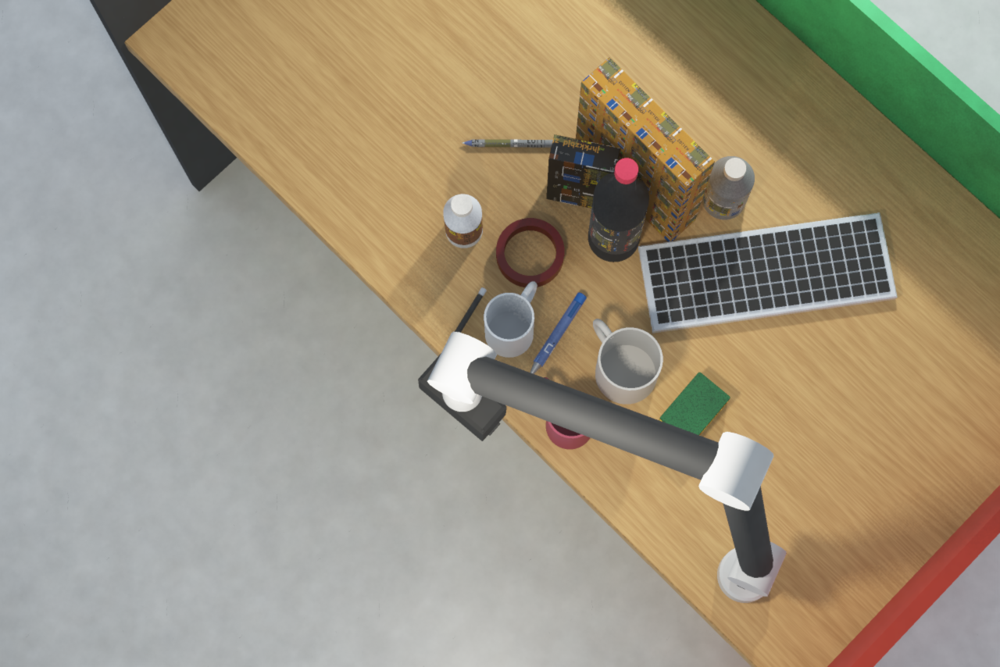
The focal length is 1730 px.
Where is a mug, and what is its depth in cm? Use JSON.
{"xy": [510, 322], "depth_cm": 250.4}
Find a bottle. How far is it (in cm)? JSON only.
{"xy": [618, 212], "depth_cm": 233.1}
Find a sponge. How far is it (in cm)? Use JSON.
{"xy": [696, 405], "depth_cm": 244.1}
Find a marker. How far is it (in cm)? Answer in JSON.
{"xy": [558, 332], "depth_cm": 248.8}
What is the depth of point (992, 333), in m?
2.50
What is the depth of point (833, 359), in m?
2.49
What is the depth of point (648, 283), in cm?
250.6
